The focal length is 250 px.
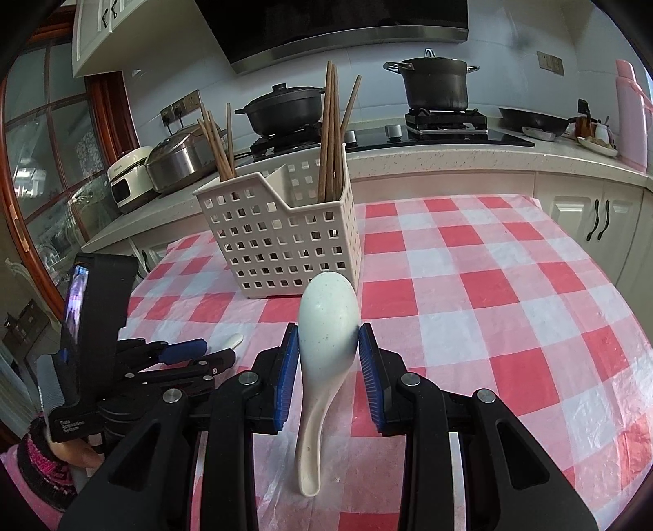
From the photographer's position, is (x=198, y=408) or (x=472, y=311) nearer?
(x=198, y=408)

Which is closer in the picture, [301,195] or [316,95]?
[301,195]

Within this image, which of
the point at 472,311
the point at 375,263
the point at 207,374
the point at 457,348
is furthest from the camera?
the point at 375,263

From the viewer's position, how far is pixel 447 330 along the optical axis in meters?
0.205

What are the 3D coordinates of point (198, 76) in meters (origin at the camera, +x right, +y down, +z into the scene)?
(-0.588, -0.882, 0.778)

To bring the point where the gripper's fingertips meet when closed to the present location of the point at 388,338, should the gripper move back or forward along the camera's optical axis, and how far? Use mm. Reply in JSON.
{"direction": "forward", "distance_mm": 86}

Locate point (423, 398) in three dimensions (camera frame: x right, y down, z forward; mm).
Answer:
(28, 38, 64)

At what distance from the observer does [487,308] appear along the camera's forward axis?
0.692ft

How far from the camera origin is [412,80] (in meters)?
0.520

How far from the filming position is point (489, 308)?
21.0 centimetres

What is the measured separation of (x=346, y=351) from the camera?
4.44 inches

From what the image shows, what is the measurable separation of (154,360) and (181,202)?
456mm

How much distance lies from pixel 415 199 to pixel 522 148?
0.967 feet

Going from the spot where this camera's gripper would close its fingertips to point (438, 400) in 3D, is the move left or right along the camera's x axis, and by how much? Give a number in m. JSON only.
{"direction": "right", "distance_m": 0.032}

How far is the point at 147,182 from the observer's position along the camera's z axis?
799 millimetres

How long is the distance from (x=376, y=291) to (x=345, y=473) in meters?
0.185

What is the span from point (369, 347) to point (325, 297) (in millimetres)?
33

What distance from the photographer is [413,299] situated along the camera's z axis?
0.812 feet

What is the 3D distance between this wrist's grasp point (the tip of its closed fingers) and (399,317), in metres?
0.124

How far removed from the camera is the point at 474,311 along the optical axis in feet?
0.697

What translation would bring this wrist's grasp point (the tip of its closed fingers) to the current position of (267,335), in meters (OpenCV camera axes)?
(-0.063, 0.031, 0.119)

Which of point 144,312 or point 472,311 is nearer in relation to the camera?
point 472,311

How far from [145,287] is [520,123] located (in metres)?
1.190

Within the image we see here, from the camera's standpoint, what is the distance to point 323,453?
5.58 inches

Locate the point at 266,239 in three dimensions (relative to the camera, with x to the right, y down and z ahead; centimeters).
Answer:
(-6.2, -3.0, 24.9)

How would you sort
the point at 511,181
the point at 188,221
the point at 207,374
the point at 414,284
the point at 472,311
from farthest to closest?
1. the point at 188,221
2. the point at 511,181
3. the point at 414,284
4. the point at 472,311
5. the point at 207,374

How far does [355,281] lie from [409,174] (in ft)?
0.925
